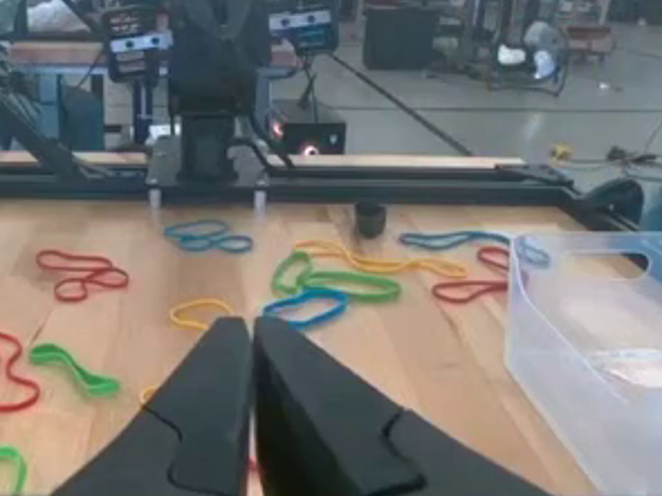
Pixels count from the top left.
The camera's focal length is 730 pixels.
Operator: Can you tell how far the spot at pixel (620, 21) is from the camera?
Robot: 438.9 centimetres.
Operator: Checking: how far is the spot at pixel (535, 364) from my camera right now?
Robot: 45.3 centimetres.
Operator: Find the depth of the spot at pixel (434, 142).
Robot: 359.0 centimetres.
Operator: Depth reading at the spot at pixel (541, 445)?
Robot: 42.0 centimetres.
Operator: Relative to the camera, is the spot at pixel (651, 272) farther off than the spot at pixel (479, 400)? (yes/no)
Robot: Yes.
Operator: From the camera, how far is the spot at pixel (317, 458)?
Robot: 7.7 centimetres.
